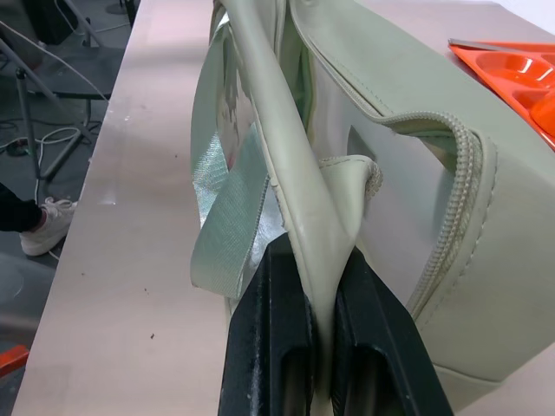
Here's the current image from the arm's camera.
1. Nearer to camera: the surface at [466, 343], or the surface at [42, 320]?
the surface at [466, 343]
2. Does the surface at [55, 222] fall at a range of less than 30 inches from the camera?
no
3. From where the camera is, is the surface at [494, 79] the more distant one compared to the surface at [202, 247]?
yes
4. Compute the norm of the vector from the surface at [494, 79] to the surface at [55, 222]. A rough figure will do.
roughly 48 inches
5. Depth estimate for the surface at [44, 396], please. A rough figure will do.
roughly 7 inches
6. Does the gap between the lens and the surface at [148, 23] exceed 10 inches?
yes
